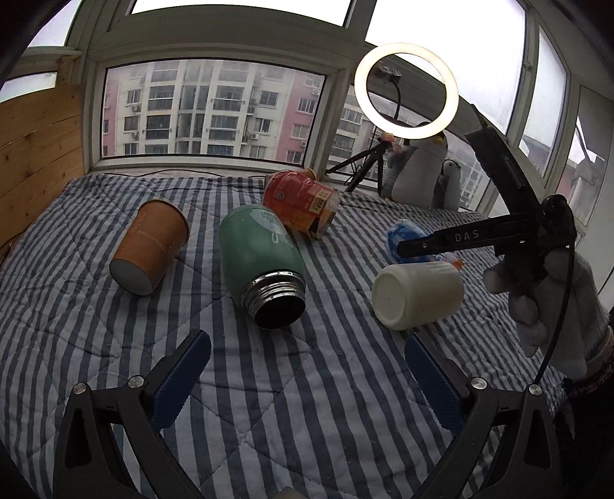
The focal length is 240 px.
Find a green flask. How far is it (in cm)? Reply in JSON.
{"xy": [263, 265], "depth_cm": 19.4}
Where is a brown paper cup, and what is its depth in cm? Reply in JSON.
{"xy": [158, 231], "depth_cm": 20.3}
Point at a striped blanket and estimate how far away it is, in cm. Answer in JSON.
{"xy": [316, 406], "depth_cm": 16.5}
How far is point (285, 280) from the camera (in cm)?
19.6
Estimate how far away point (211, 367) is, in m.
0.168
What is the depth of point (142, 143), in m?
0.499
